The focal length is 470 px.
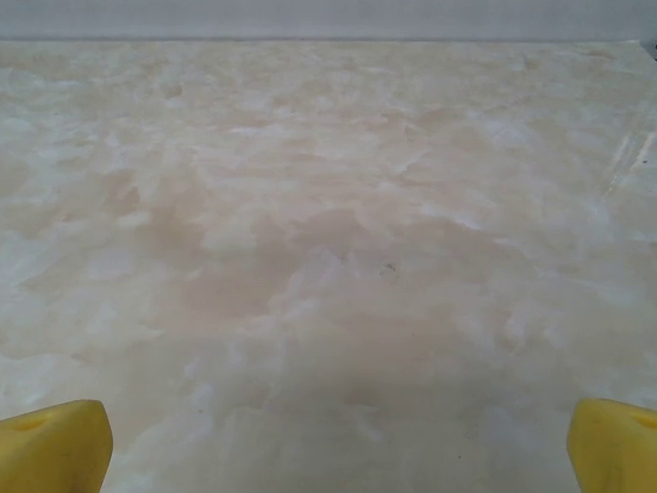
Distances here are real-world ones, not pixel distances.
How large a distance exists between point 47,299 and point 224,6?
12.19 inches

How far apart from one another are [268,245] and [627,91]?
11.41 inches

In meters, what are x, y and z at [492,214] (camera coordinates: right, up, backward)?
(0.088, 0.017, -0.249)

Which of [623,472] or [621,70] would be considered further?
[621,70]

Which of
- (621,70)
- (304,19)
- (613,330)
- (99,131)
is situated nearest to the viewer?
(613,330)

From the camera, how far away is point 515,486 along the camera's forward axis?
6.24 inches

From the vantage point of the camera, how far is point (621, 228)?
24.0cm

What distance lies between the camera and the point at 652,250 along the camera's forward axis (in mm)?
230

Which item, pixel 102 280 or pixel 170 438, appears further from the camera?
pixel 102 280

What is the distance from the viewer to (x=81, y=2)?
0.41 metres

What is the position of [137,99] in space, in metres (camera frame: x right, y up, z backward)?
(-0.135, 0.104, -0.331)

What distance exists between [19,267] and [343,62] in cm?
26.2

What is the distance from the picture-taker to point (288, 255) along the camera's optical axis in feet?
0.76

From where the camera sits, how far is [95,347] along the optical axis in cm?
19.8

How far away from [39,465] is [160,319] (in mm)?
135

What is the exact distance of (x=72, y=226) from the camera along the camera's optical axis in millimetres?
247

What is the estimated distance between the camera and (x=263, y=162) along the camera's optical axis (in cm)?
28.1

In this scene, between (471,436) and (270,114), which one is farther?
(270,114)

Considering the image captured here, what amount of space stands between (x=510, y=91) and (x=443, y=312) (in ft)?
0.68

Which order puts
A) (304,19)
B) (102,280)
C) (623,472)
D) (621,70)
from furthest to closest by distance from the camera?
(304,19) → (621,70) → (102,280) → (623,472)

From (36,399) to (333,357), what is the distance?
0.12 meters

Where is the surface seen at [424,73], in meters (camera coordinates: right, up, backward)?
(0.073, 0.131, -0.352)

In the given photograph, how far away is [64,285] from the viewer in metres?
0.22
